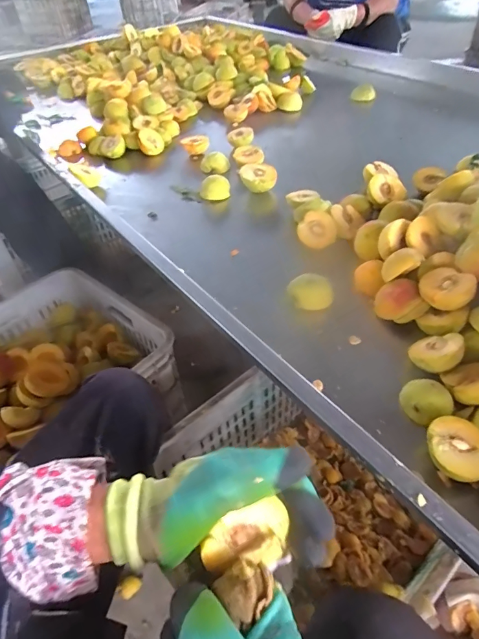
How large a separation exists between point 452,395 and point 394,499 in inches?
15.62

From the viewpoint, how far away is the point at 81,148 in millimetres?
1016

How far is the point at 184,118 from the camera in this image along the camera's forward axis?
3.670 ft

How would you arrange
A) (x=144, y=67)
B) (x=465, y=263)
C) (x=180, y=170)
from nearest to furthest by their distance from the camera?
(x=465, y=263) < (x=180, y=170) < (x=144, y=67)

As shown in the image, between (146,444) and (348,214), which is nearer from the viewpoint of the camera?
(146,444)

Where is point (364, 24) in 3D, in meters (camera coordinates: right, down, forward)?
(0.504, -1.193, 1.663)

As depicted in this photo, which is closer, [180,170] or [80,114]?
[180,170]

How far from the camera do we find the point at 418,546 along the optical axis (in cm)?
67.8

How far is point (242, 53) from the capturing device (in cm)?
142.0

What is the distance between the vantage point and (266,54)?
4.697ft

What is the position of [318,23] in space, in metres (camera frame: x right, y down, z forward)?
(0.302, -1.134, 1.577)

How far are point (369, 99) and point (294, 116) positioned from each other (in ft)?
0.73

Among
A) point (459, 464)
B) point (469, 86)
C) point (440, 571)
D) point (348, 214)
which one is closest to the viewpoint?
point (459, 464)

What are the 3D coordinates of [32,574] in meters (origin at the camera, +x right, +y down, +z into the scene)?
(-0.138, 0.170, 0.274)

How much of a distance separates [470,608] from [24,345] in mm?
820

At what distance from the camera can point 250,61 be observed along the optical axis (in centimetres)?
139.0

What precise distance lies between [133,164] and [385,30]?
4.380ft

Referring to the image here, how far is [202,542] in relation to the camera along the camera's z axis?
27.8 cm

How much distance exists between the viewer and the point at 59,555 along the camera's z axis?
27.1 centimetres

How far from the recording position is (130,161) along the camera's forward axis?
100.3cm

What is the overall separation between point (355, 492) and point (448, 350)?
403 mm

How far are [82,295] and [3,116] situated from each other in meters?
0.52

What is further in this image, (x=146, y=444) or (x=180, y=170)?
(x=180, y=170)
